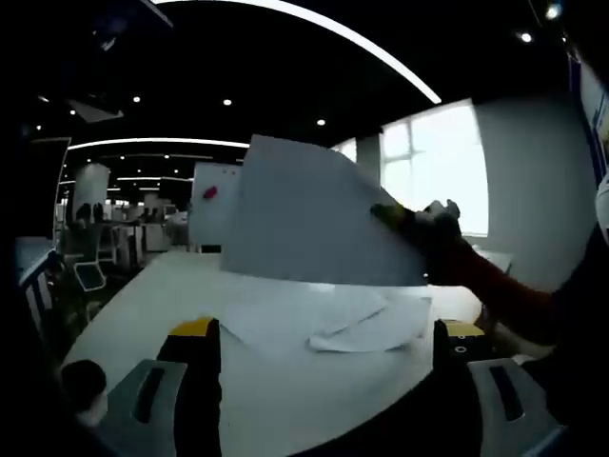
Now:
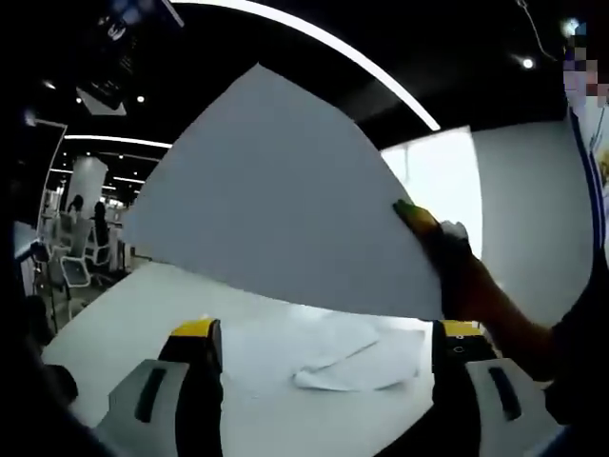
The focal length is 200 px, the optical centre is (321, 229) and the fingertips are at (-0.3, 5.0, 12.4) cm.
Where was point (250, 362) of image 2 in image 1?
[266, 332]
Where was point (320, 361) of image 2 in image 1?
[331, 327]
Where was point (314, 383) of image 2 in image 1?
[327, 346]
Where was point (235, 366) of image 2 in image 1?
[252, 336]
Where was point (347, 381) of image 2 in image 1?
[357, 343]
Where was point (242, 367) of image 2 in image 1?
[259, 336]
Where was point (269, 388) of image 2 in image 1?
[285, 352]
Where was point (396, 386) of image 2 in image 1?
[402, 347]
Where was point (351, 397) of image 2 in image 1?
[361, 357]
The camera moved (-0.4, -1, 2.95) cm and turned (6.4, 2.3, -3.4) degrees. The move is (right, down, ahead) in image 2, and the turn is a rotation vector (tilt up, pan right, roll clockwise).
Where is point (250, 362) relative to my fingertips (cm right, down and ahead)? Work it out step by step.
Match in image 1: (266, 332)
Lens distortion: too large to triangulate
Depth ≈ 27.4 cm
Right of the camera ≈ -12.3 cm
Down from the camera ≈ 22.9 cm
Offset = (right, down, depth) − fingertips = (-12.3, 22.9, 27.4) − (-0.3, 5.0, 12.4) = (-12.0, 17.9, 15.0) cm
If I closed now, would that point be between the fingertips? no
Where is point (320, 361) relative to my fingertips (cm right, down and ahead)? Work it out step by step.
Match in image 1: (331, 327)
Lens distortion: too large to triangulate
Depth ≈ 31.2 cm
Right of the camera ≈ -0.3 cm
Down from the camera ≈ 24.3 cm
Offset = (right, down, depth) − fingertips = (-0.3, 24.3, 31.2) − (-0.3, 5.0, 12.4) = (0.0, 19.3, 18.8) cm
If I closed now, would that point be between the fingertips? no
